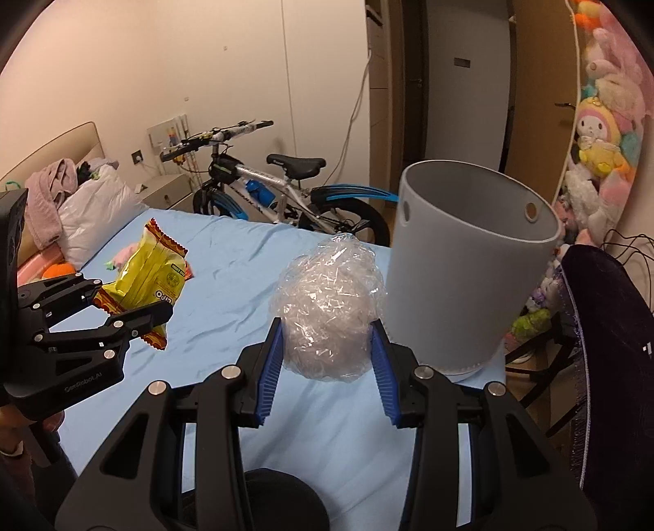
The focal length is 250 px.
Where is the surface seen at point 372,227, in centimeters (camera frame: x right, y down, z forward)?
(20.1, -15.7, 109.6)

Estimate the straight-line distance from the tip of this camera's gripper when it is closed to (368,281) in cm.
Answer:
3.4

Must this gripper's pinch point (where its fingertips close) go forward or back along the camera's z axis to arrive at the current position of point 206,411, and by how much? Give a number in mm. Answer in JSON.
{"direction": "back", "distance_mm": 73}

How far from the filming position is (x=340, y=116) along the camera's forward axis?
1.033 meters

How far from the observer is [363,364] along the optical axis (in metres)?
0.126

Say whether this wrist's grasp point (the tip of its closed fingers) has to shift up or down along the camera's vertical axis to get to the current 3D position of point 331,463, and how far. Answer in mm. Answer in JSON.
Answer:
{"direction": "down", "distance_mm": 252}

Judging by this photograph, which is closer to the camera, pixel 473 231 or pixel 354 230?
pixel 473 231

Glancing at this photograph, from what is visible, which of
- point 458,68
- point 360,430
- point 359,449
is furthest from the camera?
point 458,68

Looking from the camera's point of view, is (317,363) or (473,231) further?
(473,231)

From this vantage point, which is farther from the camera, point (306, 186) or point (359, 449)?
point (306, 186)

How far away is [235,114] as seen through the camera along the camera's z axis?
3.938ft

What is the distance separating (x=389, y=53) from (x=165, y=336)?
5.698 feet

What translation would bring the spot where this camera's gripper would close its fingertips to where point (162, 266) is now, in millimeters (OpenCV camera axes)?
(-127, -34, 34)

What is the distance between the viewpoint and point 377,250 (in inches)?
25.37

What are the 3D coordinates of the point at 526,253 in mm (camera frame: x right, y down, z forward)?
(190, -9, 184)

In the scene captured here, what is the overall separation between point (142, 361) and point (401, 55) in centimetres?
188.1

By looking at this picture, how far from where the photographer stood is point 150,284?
151 mm

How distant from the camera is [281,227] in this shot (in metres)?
0.748

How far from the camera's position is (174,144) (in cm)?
136.6

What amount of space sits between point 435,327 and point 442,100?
2.735 meters

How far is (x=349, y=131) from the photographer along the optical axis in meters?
1.070

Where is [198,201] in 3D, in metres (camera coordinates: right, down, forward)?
(-0.769, -0.367, 1.339)

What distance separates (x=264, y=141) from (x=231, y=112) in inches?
11.27

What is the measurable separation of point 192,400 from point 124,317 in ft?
0.338

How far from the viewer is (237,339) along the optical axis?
1.484 feet

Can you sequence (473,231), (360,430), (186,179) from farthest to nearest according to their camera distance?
(186,179), (360,430), (473,231)

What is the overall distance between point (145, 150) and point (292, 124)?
48.97 inches
